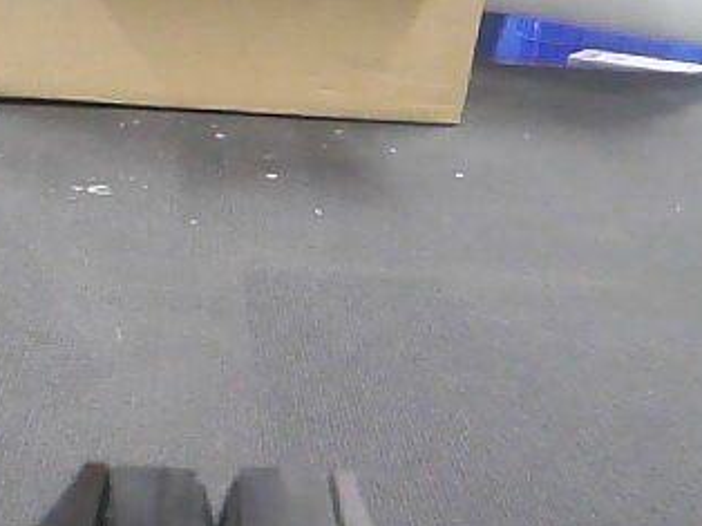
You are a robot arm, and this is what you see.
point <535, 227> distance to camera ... 73.5 cm
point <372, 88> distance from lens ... 96.7 cm
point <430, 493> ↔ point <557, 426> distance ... 8.7 cm
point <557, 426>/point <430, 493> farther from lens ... point <557, 426>
